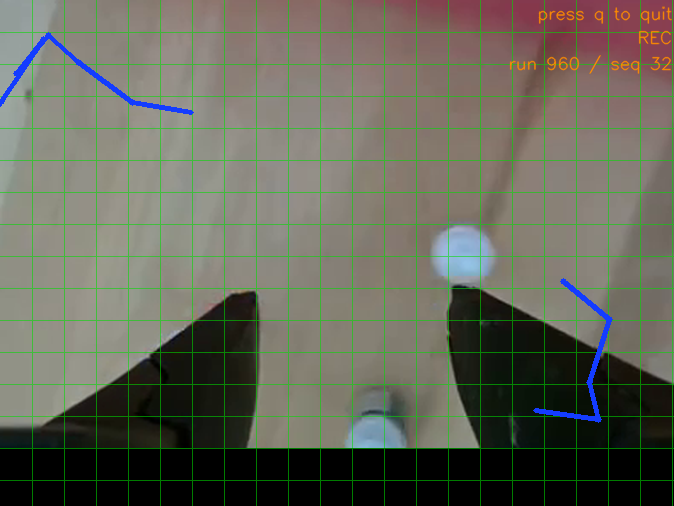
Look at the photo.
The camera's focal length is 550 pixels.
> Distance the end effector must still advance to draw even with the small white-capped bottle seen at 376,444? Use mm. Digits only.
48
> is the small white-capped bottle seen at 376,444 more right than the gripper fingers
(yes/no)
yes
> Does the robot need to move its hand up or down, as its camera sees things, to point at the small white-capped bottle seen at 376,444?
down
